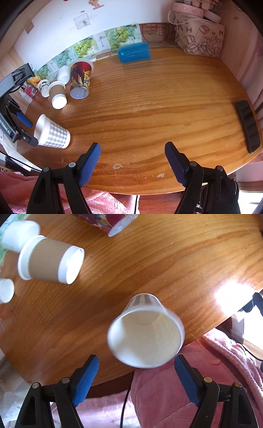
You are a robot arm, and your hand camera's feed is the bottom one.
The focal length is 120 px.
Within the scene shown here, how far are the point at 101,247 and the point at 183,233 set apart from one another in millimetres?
141

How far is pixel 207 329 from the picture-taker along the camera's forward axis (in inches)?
8.29

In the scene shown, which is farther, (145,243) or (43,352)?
(43,352)

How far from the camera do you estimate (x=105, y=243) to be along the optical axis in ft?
0.50

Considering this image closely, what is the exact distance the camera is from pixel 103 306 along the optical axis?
19.2cm

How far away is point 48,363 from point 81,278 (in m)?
0.25

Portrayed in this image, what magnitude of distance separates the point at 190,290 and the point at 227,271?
0.11 metres

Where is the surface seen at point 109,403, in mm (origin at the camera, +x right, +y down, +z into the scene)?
(-172, 616, 701)

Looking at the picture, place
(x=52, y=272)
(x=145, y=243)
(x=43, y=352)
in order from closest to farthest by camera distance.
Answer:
(x=52, y=272)
(x=145, y=243)
(x=43, y=352)

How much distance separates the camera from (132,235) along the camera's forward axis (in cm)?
14.8

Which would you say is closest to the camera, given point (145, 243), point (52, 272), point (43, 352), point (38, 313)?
point (52, 272)

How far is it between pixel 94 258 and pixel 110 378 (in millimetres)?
259

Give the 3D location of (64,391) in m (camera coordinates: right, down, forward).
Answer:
(-0.045, 0.046, 0.057)

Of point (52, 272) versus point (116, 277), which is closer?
point (52, 272)

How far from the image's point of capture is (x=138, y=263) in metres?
0.17

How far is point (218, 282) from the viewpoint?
17.2 cm

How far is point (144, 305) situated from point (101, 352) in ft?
0.56

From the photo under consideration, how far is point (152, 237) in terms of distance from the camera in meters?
0.15

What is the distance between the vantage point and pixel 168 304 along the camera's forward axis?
7.52 inches

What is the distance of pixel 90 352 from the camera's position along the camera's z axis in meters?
0.23

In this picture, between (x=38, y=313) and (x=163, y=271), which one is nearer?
(x=163, y=271)

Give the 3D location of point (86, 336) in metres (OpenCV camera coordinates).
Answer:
(-0.088, 0.029, 0.214)

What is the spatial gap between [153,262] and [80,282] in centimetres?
12.3
